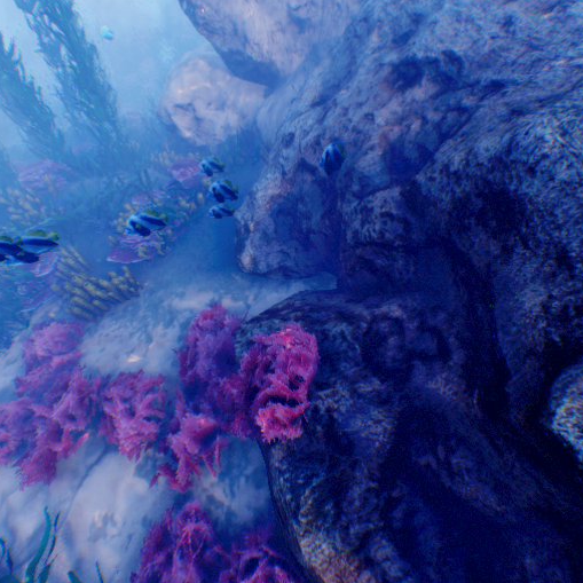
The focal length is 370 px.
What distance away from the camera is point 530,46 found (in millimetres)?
4593

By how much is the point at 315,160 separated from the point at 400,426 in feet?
15.6

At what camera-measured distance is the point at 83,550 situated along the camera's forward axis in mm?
5164

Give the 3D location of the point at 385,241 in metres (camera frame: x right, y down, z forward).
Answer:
(1.25, -0.68, 4.88)

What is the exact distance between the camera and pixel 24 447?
631 cm

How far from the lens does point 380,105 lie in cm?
592

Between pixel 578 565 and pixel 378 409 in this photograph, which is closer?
pixel 578 565

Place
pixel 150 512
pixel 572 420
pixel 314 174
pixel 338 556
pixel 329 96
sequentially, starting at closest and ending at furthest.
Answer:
pixel 572 420, pixel 338 556, pixel 150 512, pixel 314 174, pixel 329 96

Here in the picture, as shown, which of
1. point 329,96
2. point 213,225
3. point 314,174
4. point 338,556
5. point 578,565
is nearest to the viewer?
point 578,565

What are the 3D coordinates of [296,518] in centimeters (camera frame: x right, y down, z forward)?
(4, 218, 368)

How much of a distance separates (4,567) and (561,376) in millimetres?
7211

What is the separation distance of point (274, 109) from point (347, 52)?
2.76 metres

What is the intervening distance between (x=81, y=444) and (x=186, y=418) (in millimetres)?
1983

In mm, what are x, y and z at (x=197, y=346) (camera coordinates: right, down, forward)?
(-1551, 889, 6070)

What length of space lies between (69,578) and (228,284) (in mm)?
4823

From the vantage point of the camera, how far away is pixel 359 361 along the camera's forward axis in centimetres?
449

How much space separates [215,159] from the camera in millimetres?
6684

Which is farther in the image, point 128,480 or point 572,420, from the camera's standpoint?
point 128,480

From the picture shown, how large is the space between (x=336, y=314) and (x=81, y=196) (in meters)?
9.24

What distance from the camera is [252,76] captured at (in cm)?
1032

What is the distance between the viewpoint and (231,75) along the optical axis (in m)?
10.7

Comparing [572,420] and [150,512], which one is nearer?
[572,420]

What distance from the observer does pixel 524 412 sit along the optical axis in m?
2.83
